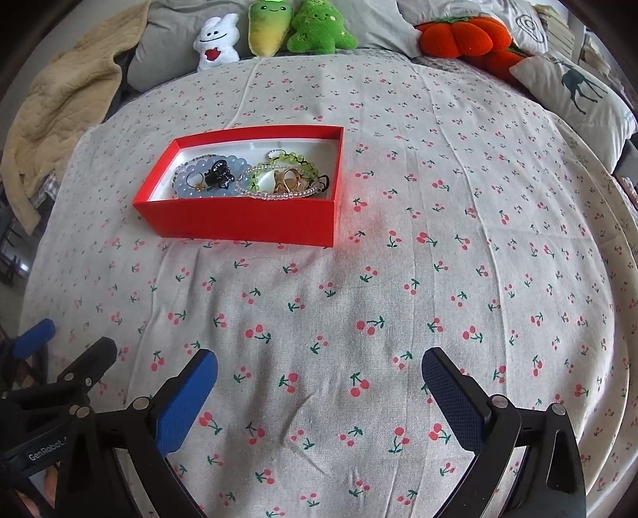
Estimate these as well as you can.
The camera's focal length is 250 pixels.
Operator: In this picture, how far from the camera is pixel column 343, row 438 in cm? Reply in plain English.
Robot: 12.5 cm or so.
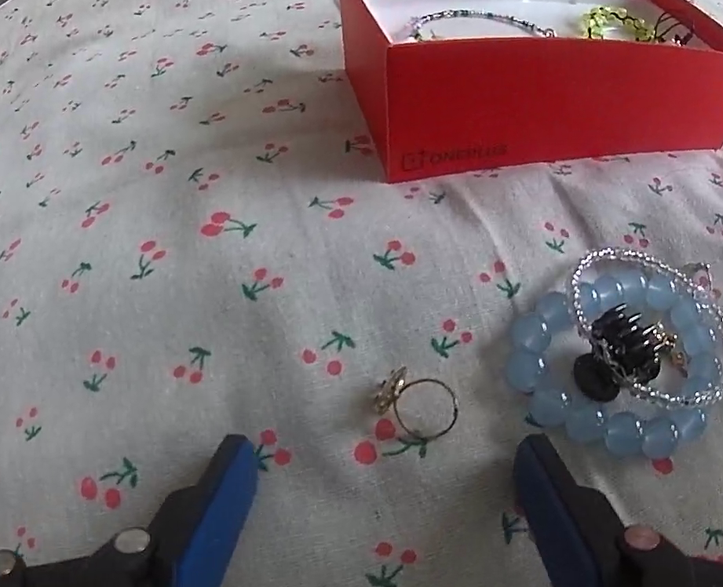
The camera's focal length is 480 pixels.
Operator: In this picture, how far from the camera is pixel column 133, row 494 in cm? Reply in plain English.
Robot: 11.0 cm or so.
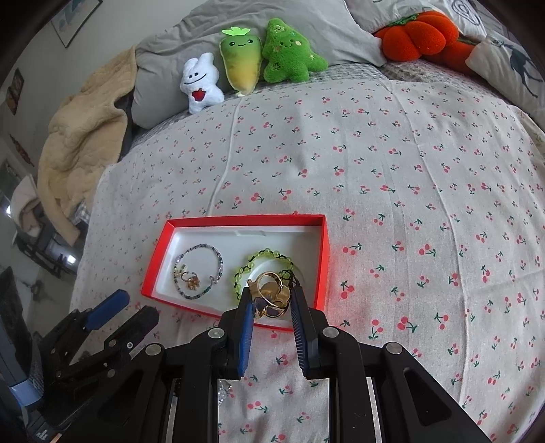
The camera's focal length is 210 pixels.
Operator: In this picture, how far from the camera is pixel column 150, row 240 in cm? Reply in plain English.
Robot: 29.9 cm or so.
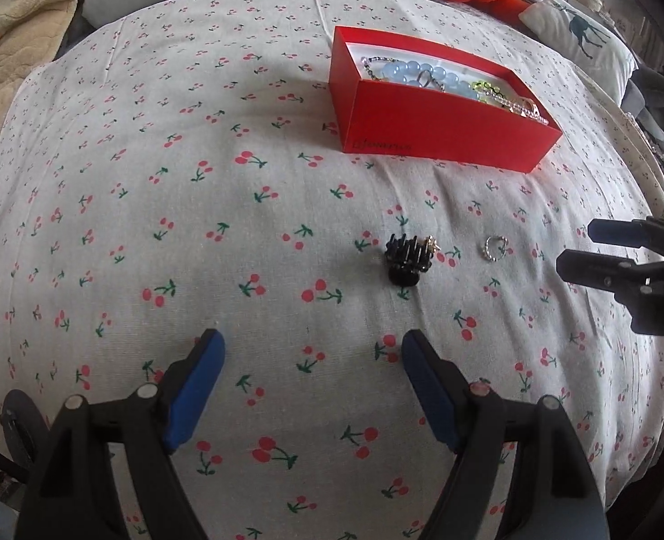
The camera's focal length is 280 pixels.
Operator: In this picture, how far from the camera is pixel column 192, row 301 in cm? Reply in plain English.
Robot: 11.7 cm or so.
